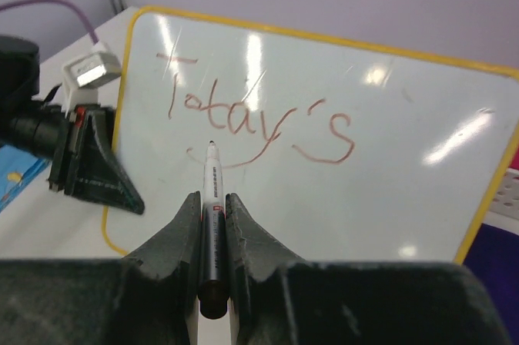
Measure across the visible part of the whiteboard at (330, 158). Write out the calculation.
Physical size ≈ 34.9 cm
Edge pixels: (115, 124), (498, 185)
Size in pixels = √((498 - 115)² + (185 - 124)²) = 388 px
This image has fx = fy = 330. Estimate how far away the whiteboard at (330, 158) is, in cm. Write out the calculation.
Distance = focal length × physical size / size in pixels = 330 × 34.9 / 388 = 29.7 cm
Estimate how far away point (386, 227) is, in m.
0.280
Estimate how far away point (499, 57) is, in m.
0.514
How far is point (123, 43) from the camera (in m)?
0.760
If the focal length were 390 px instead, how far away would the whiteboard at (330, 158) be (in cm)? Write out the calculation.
Distance = focal length × physical size / size in pixels = 390 × 34.9 / 388 = 35.1 cm
